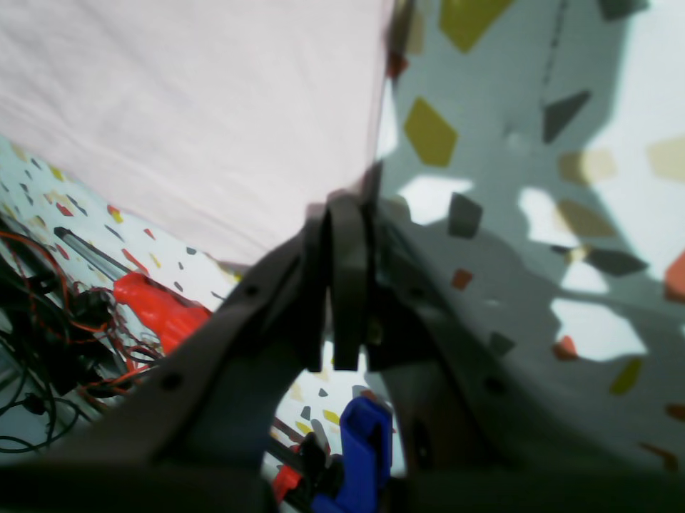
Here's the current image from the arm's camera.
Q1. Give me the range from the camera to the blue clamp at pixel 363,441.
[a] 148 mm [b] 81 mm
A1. a

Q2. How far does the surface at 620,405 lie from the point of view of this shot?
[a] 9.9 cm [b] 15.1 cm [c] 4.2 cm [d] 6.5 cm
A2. a

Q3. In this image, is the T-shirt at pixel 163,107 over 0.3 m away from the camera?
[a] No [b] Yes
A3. a

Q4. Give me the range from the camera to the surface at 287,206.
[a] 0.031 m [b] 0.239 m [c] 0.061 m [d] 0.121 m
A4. d

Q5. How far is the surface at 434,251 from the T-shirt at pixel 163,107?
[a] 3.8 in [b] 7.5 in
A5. a

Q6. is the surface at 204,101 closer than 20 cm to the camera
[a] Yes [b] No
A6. a

